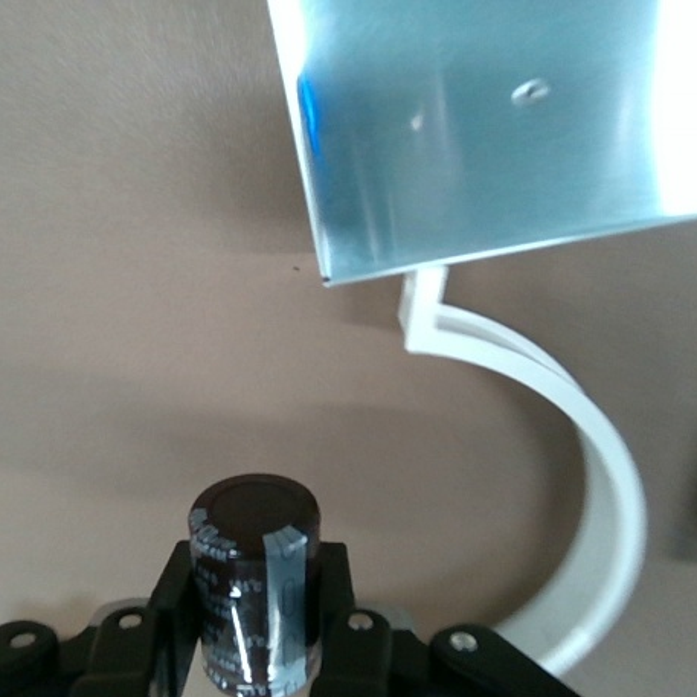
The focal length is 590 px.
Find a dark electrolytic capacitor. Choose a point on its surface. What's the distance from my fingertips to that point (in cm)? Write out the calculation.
Where the fingertips would meet: pixel (259, 596), depth: about 16.4 cm
Dark electrolytic capacitor: pixel (250, 589), depth: about 12.3 cm
Forward = object depth - fingertip depth = 12.3 - 16.4 = -4.1 cm
Right of the fingertips: about 0.1 cm
Down from the fingertips: about -1.7 cm
Total distance = sqrt(forward^2 + right^2 + down^2) = sqrt((-4.1)^2 + 0.1^2 + (-1.7)^2) = 4.4 cm
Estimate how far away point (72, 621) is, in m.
0.247
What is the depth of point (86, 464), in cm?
21.4
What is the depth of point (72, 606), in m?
0.243
